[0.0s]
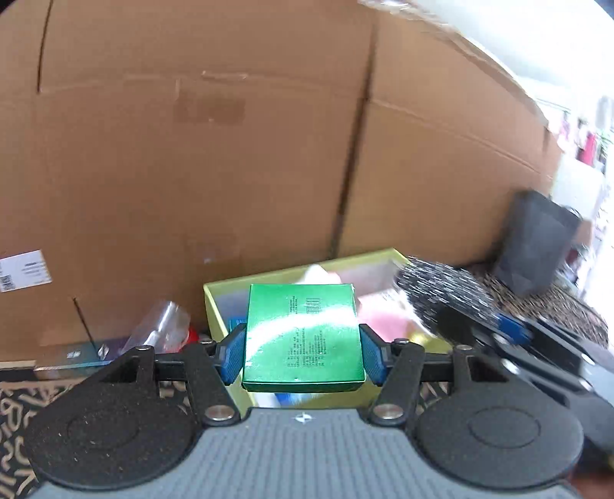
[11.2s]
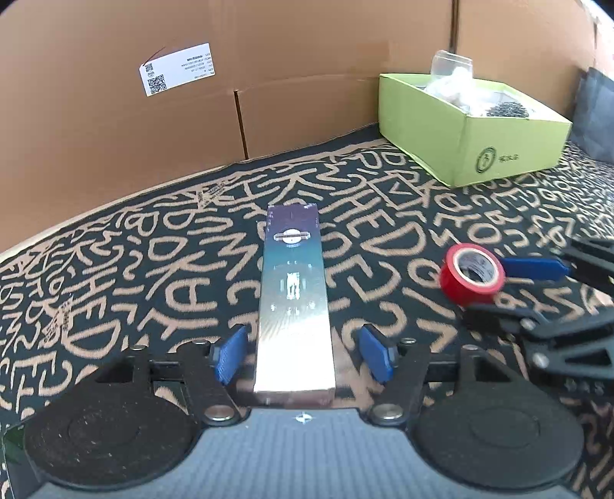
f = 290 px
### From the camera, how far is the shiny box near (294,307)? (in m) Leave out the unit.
0.150

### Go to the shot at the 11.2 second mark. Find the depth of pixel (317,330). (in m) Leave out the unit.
0.138

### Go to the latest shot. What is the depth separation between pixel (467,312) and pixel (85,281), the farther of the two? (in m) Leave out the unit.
0.050

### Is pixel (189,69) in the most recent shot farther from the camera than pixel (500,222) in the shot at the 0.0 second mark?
nope

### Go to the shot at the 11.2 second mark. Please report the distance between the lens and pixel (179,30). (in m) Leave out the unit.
0.203

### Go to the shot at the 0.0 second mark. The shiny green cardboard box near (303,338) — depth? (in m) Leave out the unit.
0.121

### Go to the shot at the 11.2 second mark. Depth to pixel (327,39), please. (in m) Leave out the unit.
0.264

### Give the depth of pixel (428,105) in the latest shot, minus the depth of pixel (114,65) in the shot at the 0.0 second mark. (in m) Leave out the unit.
0.093

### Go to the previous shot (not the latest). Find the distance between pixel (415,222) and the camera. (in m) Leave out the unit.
0.421

